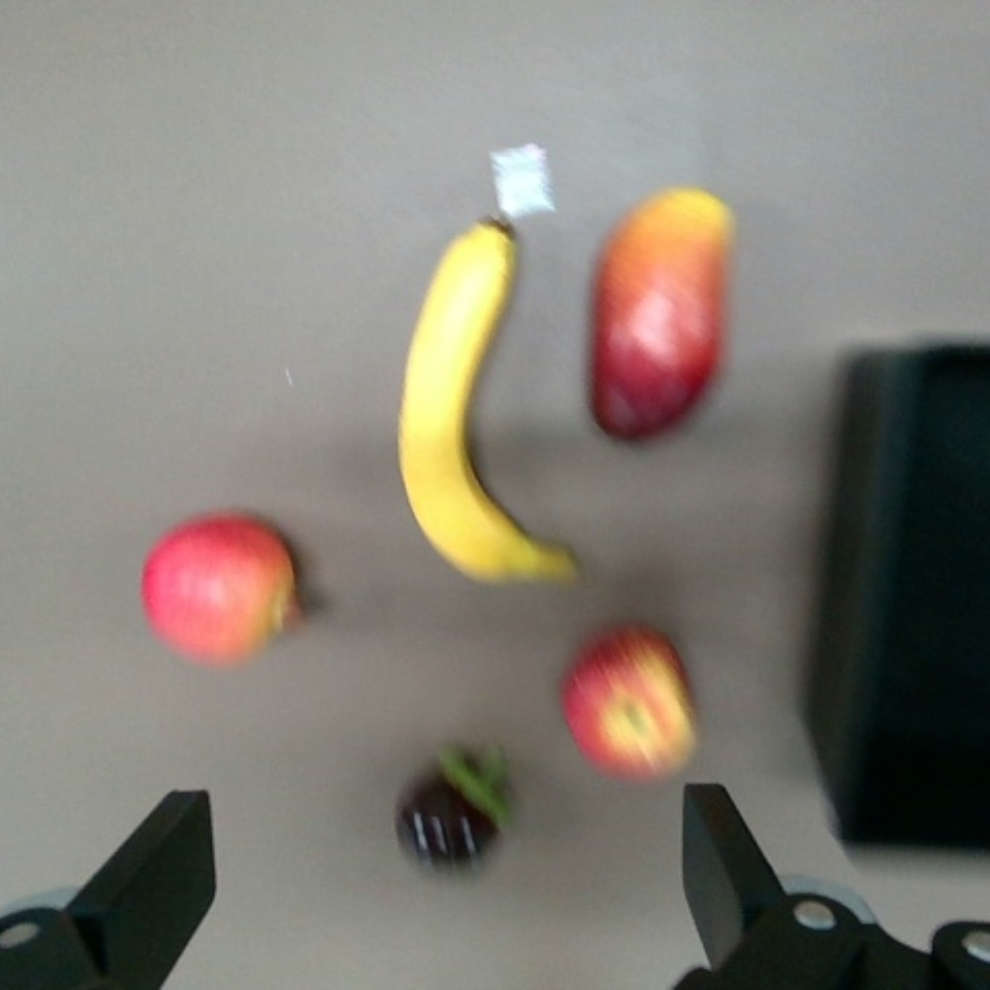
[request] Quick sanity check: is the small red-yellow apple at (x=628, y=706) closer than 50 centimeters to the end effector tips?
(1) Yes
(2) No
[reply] (1) Yes
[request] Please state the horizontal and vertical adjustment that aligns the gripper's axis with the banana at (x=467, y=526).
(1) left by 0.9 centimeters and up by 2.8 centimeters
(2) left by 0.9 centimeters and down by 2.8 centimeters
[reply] (1) left by 0.9 centimeters and up by 2.8 centimeters
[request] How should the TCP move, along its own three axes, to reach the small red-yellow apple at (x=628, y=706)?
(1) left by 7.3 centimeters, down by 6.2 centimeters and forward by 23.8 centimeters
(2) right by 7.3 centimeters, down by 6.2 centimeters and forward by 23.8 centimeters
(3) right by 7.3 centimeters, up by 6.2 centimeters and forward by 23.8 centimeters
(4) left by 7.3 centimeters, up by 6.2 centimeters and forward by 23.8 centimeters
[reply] (2) right by 7.3 centimeters, down by 6.2 centimeters and forward by 23.8 centimeters
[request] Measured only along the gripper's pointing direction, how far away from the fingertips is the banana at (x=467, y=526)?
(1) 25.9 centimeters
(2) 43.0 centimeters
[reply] (1) 25.9 centimeters
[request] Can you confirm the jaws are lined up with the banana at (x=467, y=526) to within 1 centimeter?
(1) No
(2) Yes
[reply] (1) No
